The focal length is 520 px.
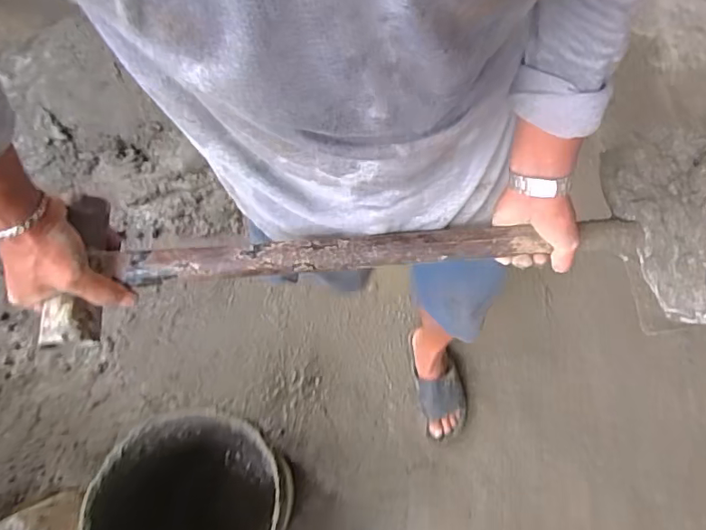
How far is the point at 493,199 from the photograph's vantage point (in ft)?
1.850

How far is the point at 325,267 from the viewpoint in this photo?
545mm

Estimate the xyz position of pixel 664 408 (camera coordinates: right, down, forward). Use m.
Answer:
(0.763, 0.348, 1.206)

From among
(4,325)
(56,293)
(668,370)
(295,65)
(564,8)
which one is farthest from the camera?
(4,325)

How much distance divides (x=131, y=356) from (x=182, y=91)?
3.482ft

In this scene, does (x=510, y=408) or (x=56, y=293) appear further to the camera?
(x=510, y=408)

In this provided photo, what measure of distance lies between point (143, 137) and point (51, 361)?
63.0cm

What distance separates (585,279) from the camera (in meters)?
1.324

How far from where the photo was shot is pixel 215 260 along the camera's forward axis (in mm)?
531

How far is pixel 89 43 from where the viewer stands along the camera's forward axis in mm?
1694

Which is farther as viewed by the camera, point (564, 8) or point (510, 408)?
point (510, 408)

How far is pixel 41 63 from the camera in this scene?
1617mm

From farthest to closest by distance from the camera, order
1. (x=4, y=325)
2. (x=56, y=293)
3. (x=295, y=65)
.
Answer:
(x=4, y=325) → (x=56, y=293) → (x=295, y=65)

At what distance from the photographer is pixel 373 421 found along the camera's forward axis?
1.262 meters

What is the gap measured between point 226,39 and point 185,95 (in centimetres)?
15.3

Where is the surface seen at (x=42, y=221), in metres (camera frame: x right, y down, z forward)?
(-0.268, -0.042, 0.492)

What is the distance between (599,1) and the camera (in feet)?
1.226

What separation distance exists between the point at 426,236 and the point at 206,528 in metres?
0.888

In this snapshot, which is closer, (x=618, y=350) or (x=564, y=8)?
(x=564, y=8)

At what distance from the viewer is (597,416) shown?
4.019 ft

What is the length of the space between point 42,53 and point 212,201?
0.776 metres

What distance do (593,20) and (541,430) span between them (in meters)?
1.063

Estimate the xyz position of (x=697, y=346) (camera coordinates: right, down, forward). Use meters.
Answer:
(0.871, 0.206, 1.224)
